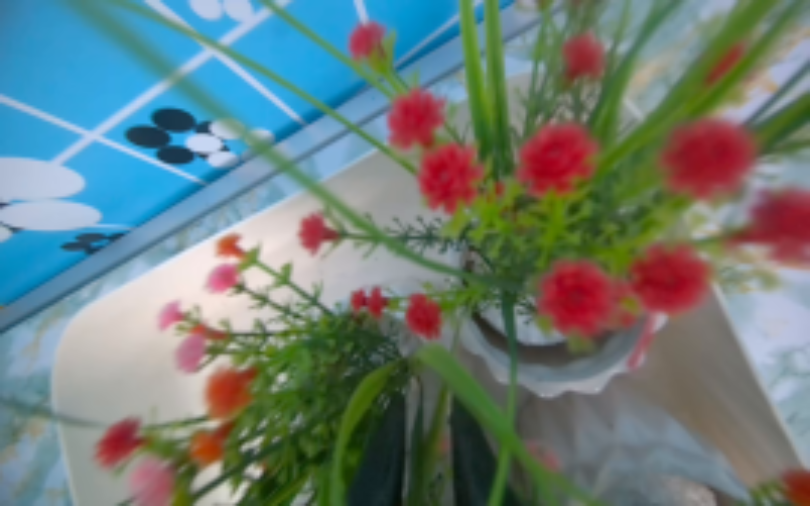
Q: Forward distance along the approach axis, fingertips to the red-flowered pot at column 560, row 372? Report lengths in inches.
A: Roughly 0.7 inches.
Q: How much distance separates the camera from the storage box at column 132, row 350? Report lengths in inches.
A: Roughly 8.5 inches.
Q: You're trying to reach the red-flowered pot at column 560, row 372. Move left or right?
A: Right.
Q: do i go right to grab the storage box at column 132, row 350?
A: No.
